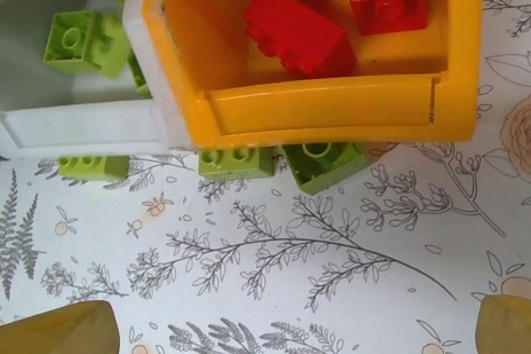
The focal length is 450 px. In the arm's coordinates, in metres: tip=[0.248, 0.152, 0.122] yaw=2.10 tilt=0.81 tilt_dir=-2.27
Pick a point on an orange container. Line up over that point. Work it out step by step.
Orange container: pixel (323, 102)
Where the gripper would land: (379, 303)
Offset right in the picture ≈ -0.009 m
Offset up in the picture ≈ 0.077 m
Picture right, in the arm's axes = (cos(yaw), sin(yaw)) = (cos(2.10), sin(2.10)) = (-0.505, 0.863)
Picture up, in the arm's axes = (-sin(yaw), cos(yaw)) = (-0.863, -0.505)
Move = offset right × picture right + offset up × picture up = -0.009 × (-0.505, 0.863) + 0.077 × (-0.863, -0.505) = (-0.062, -0.047) m
New position = tip + move = (0.248, 0.152) + (-0.062, -0.047) = (0.186, 0.105) m
Length of the move = √((-0.062)² + (-0.047)²) = 0.078 m
Lined up to begin with (within 0.02 m)? 0.078 ≥ 0.02, so no
